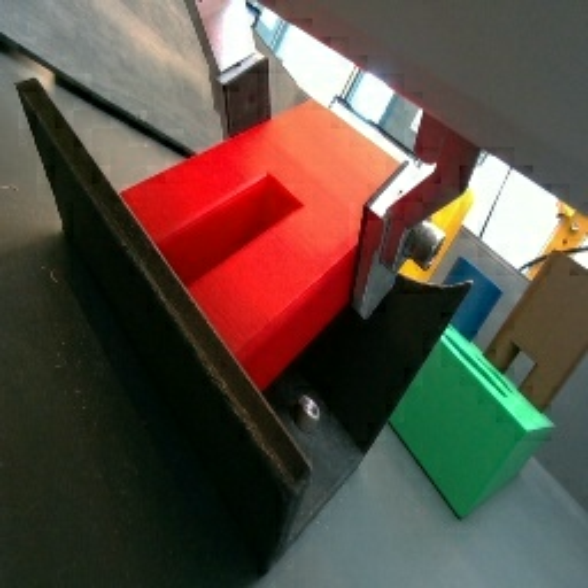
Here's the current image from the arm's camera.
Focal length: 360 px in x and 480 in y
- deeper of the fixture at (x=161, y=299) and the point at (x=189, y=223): The point at (x=189, y=223)
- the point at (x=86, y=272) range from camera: 0.127 m
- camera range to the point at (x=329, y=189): 0.134 m
